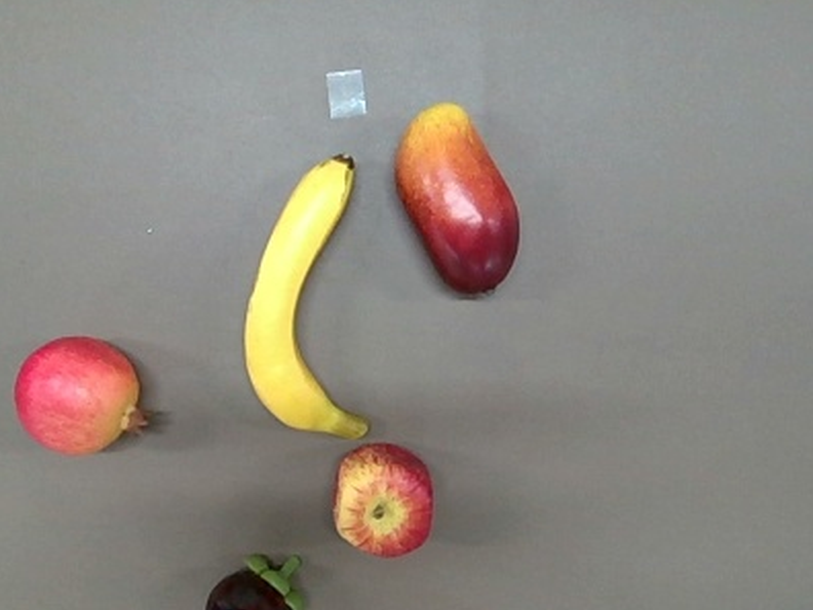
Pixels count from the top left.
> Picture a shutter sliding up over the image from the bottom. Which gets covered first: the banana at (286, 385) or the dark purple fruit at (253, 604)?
the dark purple fruit
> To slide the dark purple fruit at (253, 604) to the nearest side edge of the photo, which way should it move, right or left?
left
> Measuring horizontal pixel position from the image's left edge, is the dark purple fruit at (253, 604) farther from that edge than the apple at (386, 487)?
no
